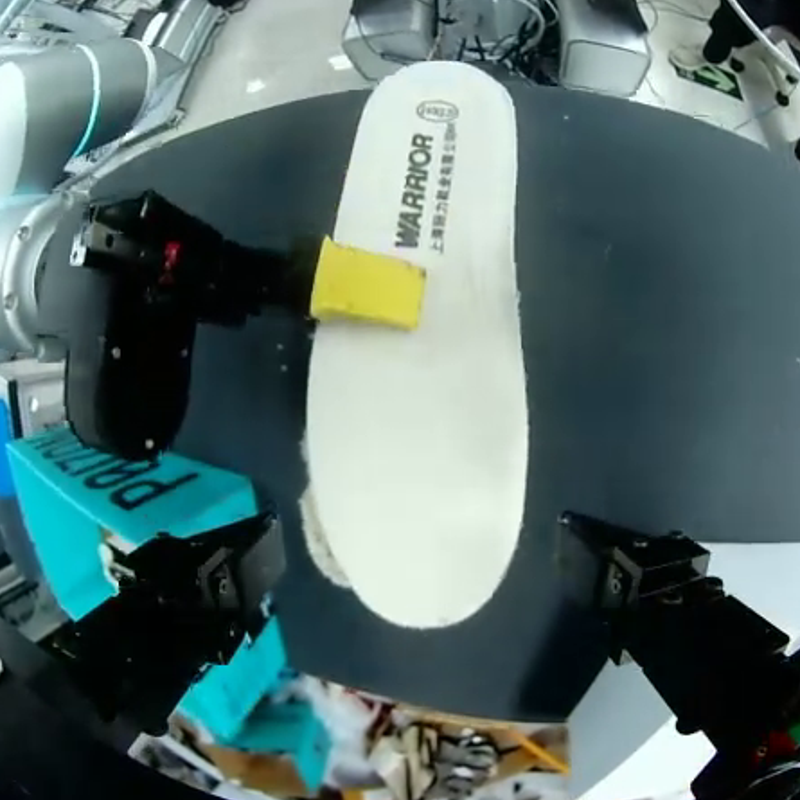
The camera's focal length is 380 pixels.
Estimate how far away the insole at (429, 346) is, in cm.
13.6
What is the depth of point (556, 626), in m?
0.304
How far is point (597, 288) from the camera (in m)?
0.256
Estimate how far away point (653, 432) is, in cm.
26.1
